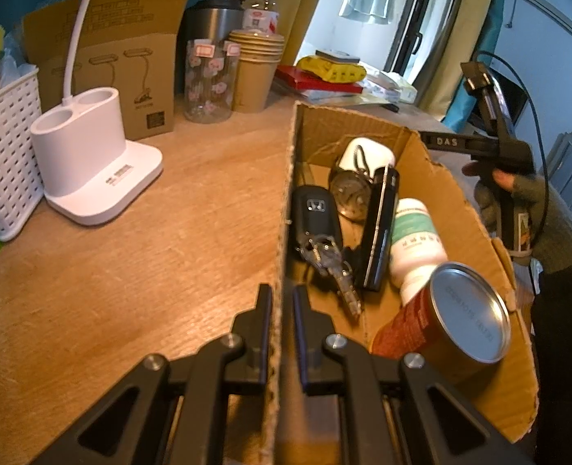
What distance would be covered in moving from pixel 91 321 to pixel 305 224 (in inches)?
5.84

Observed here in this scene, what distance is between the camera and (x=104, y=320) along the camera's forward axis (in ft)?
0.36

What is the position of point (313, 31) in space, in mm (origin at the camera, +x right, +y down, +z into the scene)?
(274, -1911, 1822)

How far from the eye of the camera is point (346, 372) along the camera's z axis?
6.5 centimetres

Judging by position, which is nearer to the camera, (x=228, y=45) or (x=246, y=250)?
(x=246, y=250)

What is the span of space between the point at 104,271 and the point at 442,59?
52.64 inches

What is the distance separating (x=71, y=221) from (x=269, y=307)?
171mm

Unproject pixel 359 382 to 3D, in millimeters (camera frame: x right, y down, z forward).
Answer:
(21, 42, 59)

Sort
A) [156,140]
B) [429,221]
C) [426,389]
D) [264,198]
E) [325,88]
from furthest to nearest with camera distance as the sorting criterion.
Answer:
[325,88]
[156,140]
[264,198]
[429,221]
[426,389]

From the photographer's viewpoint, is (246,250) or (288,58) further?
(288,58)

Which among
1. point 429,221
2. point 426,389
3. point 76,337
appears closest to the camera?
point 426,389

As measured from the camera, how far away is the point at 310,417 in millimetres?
102

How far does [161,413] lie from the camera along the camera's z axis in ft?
0.17

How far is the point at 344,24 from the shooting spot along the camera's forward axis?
1641mm

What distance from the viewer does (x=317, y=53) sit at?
0.39m

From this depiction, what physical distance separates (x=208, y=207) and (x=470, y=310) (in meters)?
0.18

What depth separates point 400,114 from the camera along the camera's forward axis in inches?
19.17

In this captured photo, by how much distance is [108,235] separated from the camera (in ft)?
0.48

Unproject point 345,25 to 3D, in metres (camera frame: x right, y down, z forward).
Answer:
(0.548, -1.858, 1.644)

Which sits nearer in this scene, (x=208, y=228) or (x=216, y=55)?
(x=208, y=228)

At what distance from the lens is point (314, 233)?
0.16 m

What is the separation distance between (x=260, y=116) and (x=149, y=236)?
0.785ft

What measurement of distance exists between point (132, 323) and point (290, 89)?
425mm
